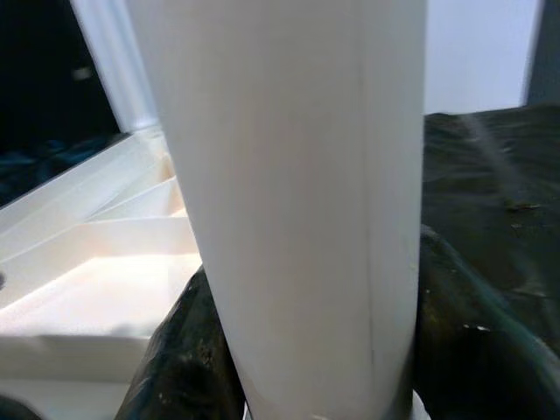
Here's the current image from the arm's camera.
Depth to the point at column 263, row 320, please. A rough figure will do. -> 2 inches
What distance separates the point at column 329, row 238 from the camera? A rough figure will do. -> 2 inches
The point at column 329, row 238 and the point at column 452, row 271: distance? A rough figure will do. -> 1 inch
